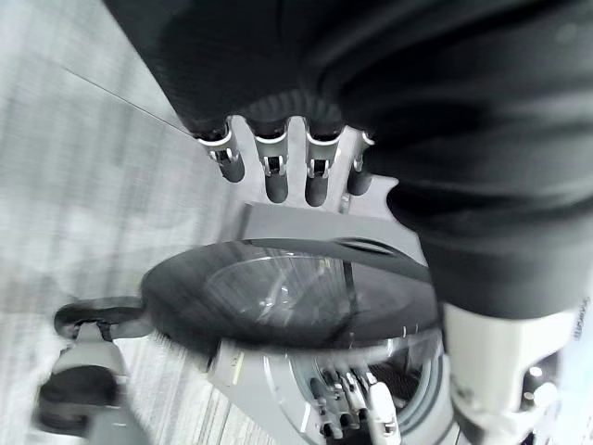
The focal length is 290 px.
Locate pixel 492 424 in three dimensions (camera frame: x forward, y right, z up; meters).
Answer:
(0.080, 0.053, -0.051)

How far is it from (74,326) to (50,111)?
38.6cm

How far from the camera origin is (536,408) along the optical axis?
0.239 ft

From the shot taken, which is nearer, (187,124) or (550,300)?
(550,300)

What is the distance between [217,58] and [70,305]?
2.232 ft

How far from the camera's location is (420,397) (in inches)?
19.68

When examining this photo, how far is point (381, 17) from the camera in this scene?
45 millimetres

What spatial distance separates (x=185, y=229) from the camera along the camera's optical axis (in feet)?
2.463

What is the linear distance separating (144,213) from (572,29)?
740 millimetres

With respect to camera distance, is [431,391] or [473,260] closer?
[473,260]

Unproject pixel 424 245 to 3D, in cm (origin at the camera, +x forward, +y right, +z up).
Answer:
(6.9, 3.0, -0.1)

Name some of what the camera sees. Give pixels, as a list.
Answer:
- open door (288, 293)

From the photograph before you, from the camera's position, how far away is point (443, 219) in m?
0.060

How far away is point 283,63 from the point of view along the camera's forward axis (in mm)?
62

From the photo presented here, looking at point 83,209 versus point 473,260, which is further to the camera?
point 83,209

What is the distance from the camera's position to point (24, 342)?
0.553 m

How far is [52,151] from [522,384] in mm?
703

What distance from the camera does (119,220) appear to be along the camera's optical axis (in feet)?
2.057
